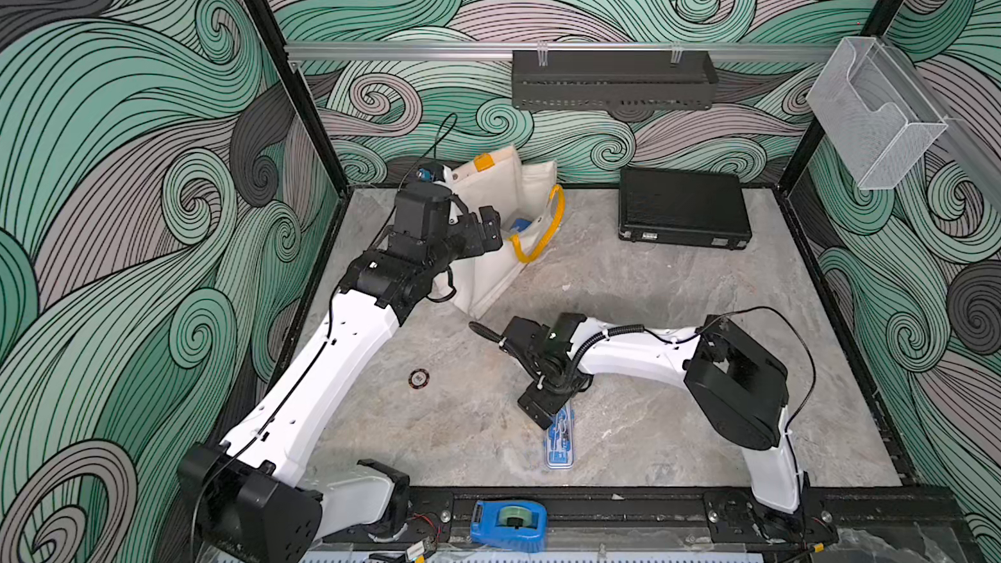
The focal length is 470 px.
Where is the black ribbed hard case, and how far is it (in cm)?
(653, 196), 113.1 cm
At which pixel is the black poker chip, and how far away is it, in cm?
(419, 378), 90.0 cm
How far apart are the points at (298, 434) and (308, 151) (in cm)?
87.0
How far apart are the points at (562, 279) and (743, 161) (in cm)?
59.7
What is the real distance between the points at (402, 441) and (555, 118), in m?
0.76
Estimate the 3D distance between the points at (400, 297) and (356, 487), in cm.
25.6
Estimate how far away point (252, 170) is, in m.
0.91
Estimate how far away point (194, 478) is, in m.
0.38
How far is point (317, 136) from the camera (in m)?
1.12
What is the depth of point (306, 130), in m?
1.10
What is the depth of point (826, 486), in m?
0.78
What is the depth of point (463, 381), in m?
0.90
